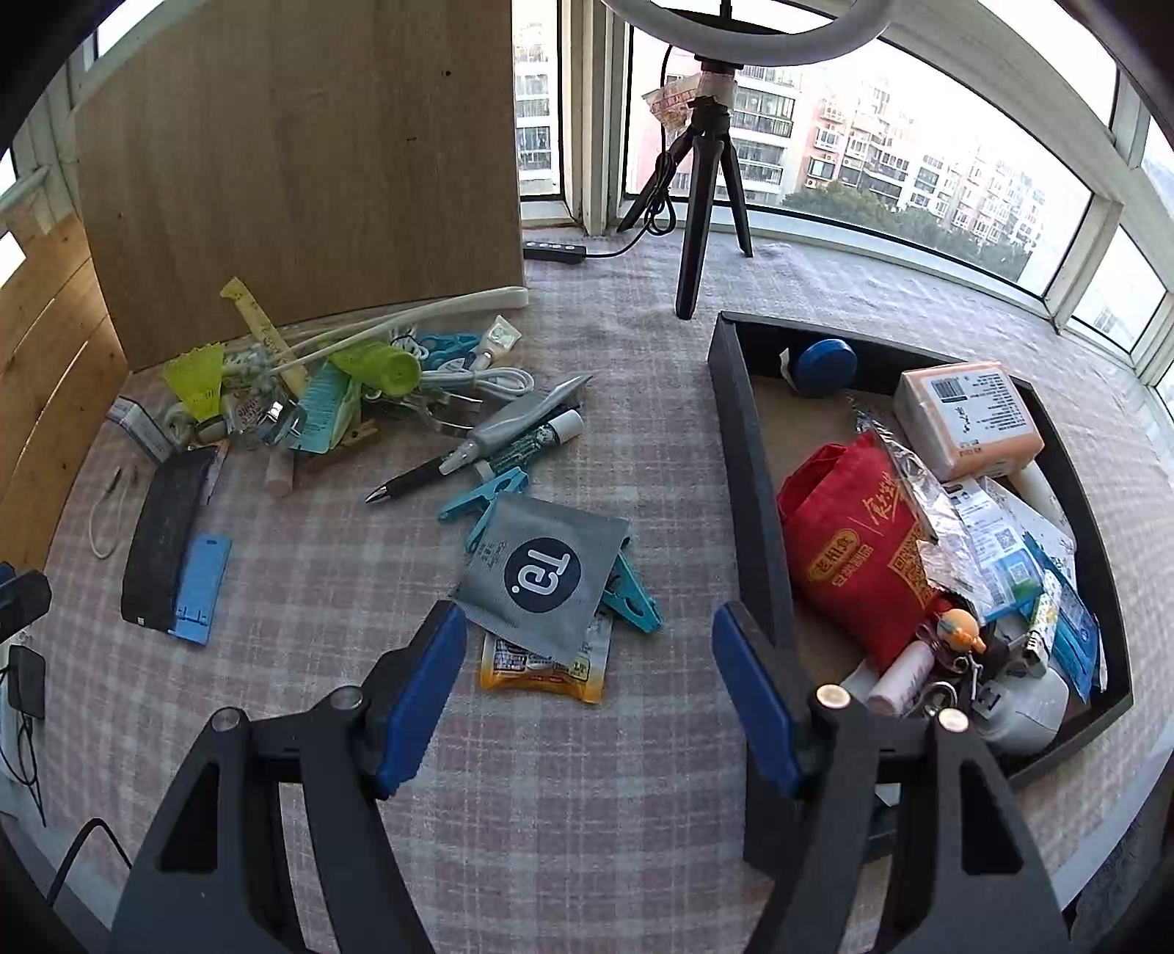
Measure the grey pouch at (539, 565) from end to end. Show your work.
Real size ≈ 7.1 cm
Edge pixels: (508, 641), (564, 507)
Size in the image = √((564 - 508)² + (641 - 507)²) = 145 px
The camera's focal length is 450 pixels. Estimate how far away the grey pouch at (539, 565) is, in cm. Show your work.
Distance from the camera = focal length × real size / size in the image = 450 × 7.1 / 145 = 22.0 cm
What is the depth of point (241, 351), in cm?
29.4
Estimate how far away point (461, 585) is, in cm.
20.8
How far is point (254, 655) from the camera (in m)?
0.19
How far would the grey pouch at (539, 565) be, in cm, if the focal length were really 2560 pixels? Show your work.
Distance from the camera = focal length × real size / size in the image = 2560 × 7.1 / 145 = 125.4 cm
